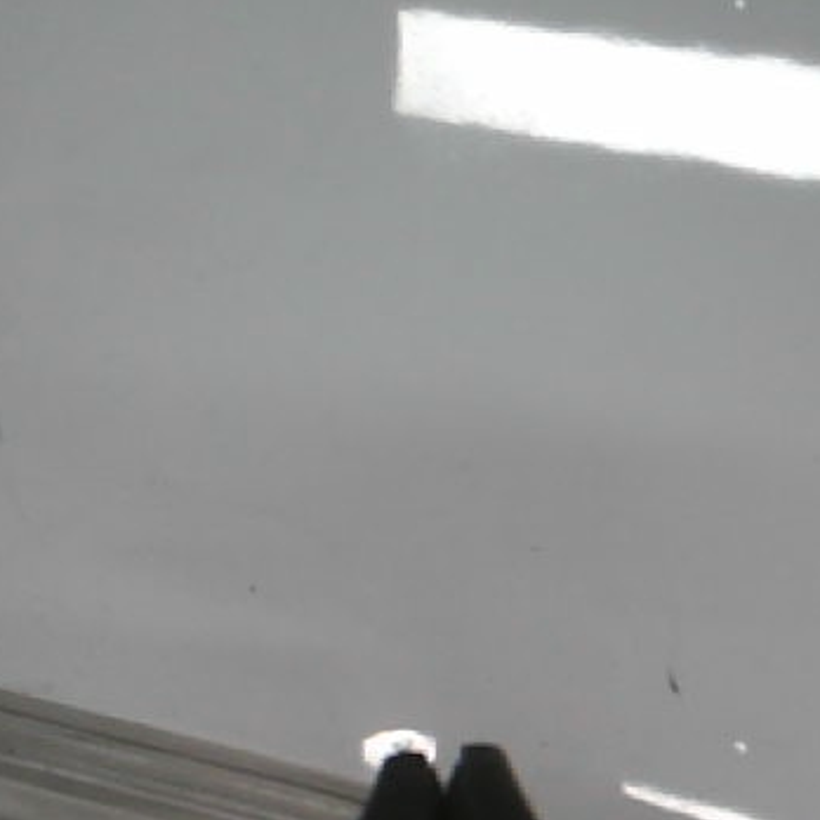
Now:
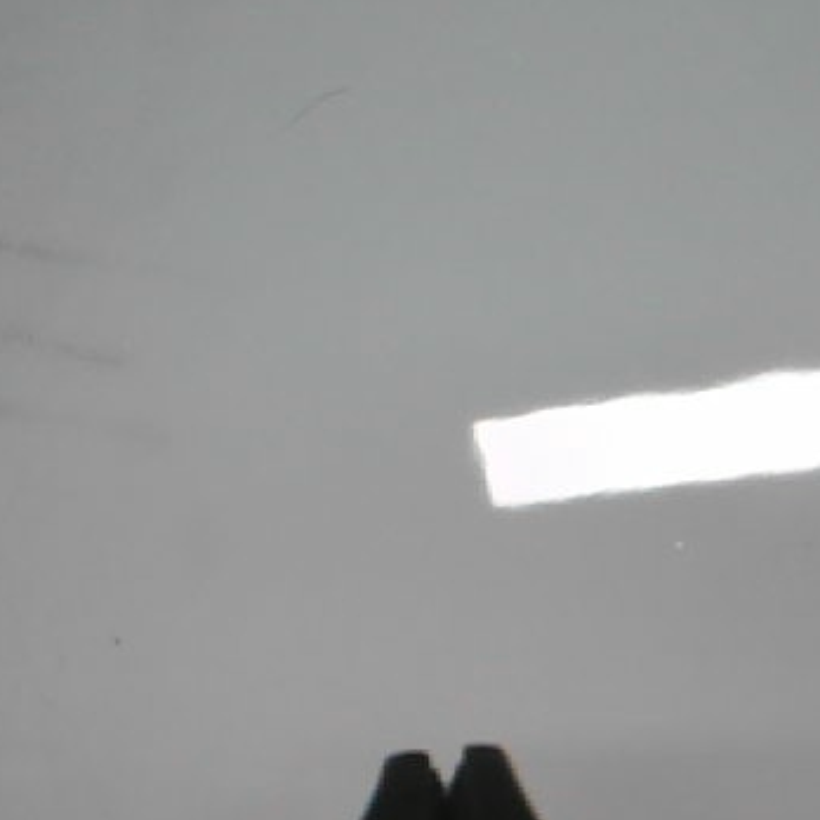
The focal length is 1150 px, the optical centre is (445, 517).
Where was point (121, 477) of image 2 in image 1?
out of view
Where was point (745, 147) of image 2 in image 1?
out of view
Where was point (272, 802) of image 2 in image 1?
[153, 193]
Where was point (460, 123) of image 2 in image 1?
out of view
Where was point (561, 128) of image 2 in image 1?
out of view
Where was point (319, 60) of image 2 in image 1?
out of view
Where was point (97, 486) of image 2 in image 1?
out of view
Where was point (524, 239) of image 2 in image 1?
out of view
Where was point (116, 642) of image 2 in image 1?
out of view
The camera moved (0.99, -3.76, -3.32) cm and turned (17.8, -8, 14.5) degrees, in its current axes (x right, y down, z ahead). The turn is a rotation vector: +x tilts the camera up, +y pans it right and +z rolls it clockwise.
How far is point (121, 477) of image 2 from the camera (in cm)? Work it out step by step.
Same point in image 1: out of view, so can't triangulate
Depth: about 25.7 cm
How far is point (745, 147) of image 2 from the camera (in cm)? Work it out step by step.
Same point in image 1: out of view, so can't triangulate
Depth: about 24.4 cm
